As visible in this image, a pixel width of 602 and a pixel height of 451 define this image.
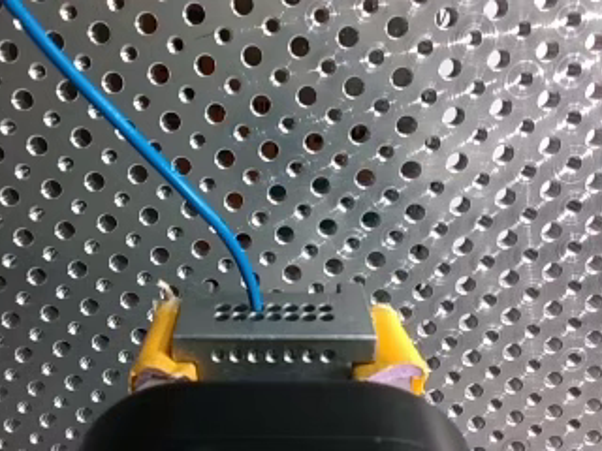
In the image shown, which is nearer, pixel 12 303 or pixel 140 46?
pixel 140 46

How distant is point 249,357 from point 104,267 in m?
0.16

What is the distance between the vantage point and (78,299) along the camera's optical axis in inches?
10.63

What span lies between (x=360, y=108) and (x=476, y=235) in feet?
0.27

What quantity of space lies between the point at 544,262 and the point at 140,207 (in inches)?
7.49

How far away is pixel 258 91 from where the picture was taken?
0.24 metres

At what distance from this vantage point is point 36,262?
0.26 m

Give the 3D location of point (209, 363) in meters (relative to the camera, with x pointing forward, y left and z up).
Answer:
(0.127, 0.021, -0.031)

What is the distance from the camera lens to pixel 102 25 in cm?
23.5

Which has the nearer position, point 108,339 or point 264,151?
point 264,151

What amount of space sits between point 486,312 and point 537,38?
0.13 meters

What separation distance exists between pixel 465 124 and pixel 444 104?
13mm

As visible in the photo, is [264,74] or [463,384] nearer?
[264,74]

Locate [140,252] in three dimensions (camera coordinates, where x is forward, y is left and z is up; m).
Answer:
(0.264, 0.076, -0.013)

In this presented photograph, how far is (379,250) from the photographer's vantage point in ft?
0.88

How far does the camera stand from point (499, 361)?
0.952ft

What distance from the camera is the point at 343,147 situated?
0.25 m

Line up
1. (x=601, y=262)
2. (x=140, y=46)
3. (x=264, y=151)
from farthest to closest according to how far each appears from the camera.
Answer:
(x=601, y=262) → (x=264, y=151) → (x=140, y=46)

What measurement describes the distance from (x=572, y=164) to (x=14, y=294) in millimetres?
267

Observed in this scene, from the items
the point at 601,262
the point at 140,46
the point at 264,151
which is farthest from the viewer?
the point at 601,262

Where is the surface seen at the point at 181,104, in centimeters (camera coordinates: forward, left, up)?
(24.3, 5.1, 5.2)

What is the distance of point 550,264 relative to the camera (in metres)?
0.28

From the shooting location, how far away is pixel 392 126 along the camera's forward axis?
250 mm
